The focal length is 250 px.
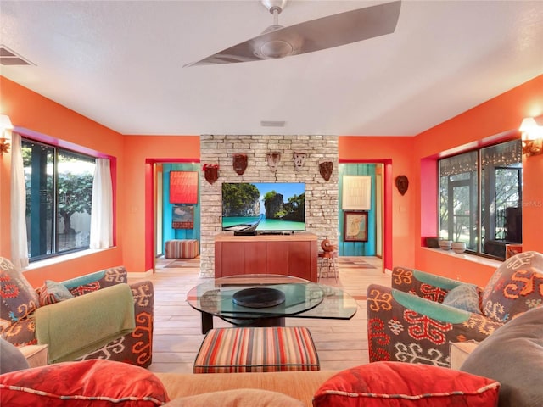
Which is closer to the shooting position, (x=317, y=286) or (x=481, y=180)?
(x=317, y=286)

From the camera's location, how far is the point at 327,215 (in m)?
4.67

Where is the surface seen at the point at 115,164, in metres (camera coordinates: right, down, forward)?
(-2.74, -0.68, 4.45)

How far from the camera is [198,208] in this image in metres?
6.54

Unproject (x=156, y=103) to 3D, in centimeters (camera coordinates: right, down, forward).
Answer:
(-144, -125, 318)

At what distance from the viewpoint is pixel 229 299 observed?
7.17 feet

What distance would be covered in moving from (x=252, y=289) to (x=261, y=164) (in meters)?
2.76

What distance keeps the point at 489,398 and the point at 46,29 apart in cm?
300

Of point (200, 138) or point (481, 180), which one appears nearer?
point (481, 180)

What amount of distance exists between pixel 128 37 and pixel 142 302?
6.57ft

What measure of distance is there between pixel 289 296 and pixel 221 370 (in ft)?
3.47

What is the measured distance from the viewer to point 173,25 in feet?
5.91

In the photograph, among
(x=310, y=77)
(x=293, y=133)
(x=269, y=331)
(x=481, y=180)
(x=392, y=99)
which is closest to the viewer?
(x=269, y=331)

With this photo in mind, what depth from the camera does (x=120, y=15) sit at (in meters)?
1.70

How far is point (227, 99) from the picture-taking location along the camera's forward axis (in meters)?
3.08

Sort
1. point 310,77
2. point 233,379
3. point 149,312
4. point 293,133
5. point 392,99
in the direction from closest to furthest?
1. point 233,379
2. point 149,312
3. point 310,77
4. point 392,99
5. point 293,133

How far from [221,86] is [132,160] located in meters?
2.83

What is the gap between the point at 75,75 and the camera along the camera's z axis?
97.7 inches

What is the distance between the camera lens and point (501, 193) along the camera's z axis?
333 cm

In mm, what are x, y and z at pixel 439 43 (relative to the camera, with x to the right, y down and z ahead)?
(1312, -1252, 1981)

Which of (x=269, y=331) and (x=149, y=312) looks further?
(x=149, y=312)

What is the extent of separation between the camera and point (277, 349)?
1401mm

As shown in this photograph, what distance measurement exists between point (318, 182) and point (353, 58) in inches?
104
